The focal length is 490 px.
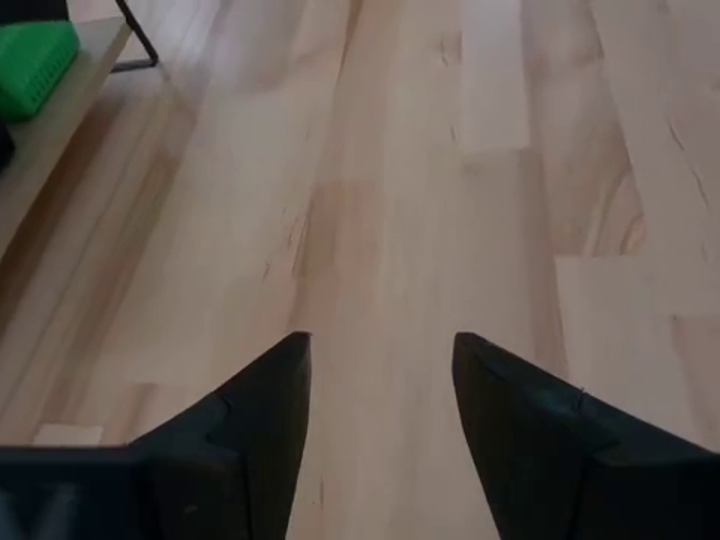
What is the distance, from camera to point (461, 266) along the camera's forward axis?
26.8 centimetres

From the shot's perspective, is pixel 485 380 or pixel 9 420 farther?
pixel 9 420

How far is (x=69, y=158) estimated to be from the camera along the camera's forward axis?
0.396 meters

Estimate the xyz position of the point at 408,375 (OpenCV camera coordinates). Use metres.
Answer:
(0.024, 0.052, 0.241)

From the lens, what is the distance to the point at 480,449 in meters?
0.091

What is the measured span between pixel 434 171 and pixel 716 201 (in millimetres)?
151

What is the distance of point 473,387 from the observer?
0.094 meters

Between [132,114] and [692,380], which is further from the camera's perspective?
[132,114]

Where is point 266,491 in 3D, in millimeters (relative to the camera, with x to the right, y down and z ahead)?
(-13, 31, 68)

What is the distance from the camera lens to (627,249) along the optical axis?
25.4 centimetres

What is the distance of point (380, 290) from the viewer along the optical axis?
0.885 ft

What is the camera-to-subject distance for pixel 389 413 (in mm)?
234

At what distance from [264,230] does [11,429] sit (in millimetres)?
185

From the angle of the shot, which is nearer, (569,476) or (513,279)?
(569,476)

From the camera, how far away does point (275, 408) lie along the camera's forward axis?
0.071m

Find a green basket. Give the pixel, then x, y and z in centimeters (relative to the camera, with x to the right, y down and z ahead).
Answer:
(20, 65), at (-23.3, -14.1, 32.5)

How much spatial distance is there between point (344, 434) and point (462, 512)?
0.063 meters

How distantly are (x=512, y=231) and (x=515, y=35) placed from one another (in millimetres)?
181
